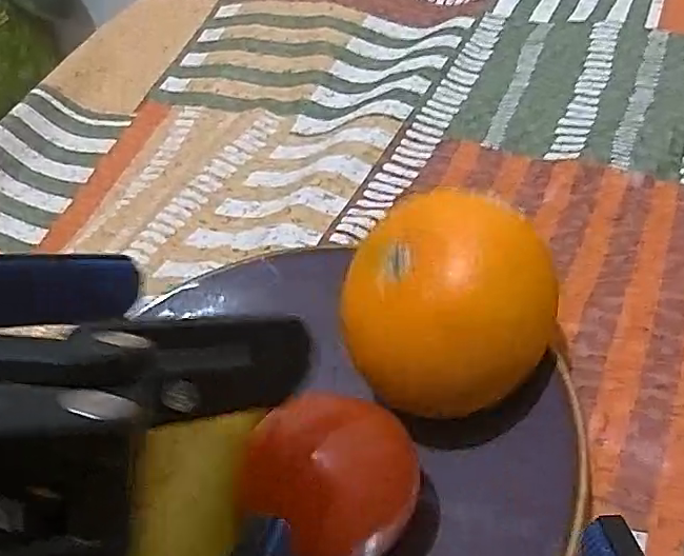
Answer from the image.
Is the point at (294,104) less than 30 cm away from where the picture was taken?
No
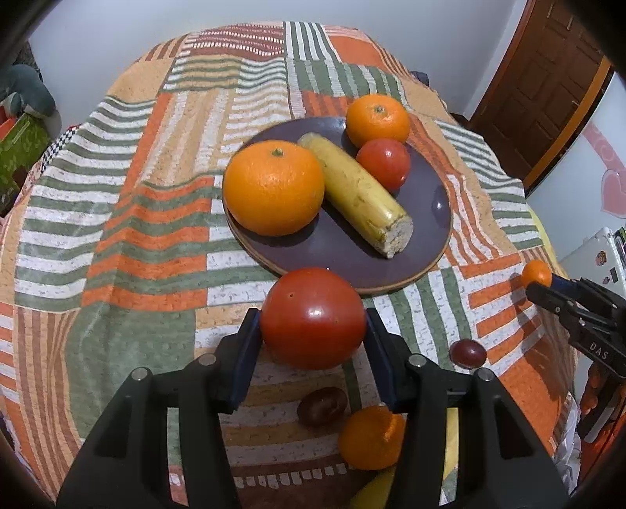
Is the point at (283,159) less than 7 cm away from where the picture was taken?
No
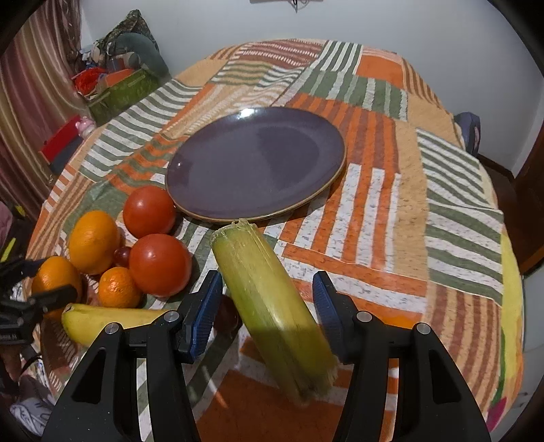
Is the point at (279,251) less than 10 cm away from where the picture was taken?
No
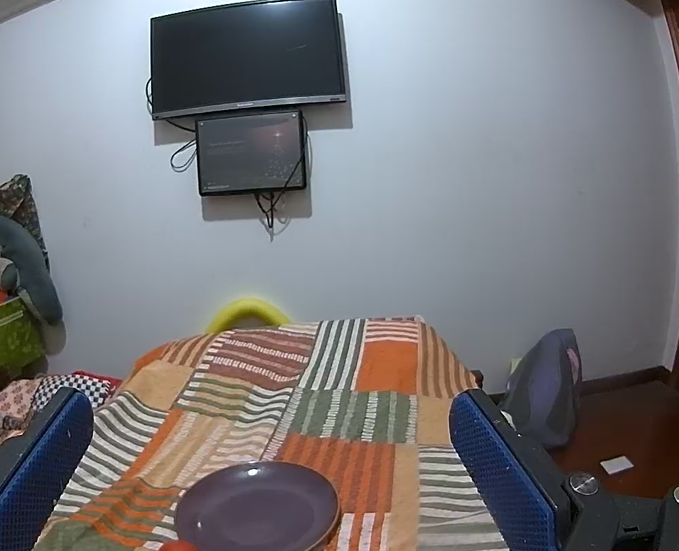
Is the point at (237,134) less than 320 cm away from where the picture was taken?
Yes
